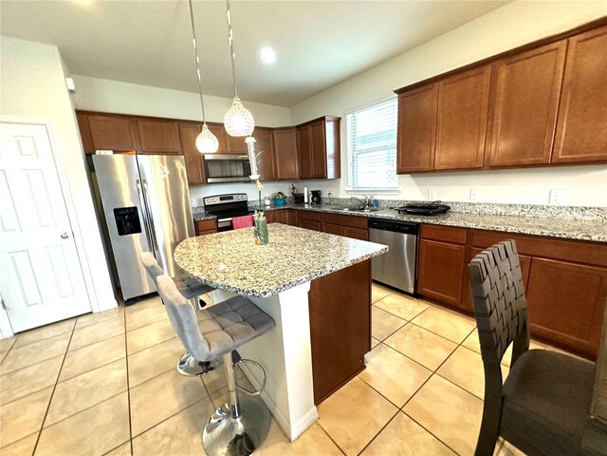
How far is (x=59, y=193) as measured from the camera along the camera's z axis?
8.18 ft

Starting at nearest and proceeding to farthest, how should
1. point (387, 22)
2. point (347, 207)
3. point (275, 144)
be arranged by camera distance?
point (387, 22) → point (347, 207) → point (275, 144)

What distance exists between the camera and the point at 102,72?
2961 millimetres

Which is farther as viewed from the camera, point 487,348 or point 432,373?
point 432,373

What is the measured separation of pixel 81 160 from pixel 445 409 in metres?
3.82

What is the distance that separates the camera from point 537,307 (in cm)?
185

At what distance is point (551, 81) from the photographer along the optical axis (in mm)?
1800

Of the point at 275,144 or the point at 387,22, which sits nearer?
the point at 387,22

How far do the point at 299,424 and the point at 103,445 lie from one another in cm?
108

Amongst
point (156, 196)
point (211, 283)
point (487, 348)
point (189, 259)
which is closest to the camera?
point (487, 348)

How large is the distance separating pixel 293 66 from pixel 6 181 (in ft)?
10.5

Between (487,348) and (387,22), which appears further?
(387,22)

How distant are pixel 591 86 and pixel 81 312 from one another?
4.99 metres

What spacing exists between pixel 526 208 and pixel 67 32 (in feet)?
14.6

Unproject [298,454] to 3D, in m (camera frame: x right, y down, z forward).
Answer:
(-0.03, 1.14, 1.22)

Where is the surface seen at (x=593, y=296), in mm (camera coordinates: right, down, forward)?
(1917, 455, 1600)

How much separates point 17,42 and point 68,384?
119 inches

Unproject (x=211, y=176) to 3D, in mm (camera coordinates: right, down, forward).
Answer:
(-1427, -797, 3730)

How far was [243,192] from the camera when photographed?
4.41 metres

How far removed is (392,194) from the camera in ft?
10.8

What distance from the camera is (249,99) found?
4.25 meters

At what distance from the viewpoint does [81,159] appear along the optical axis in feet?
8.38

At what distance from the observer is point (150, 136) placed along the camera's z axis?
3275 mm
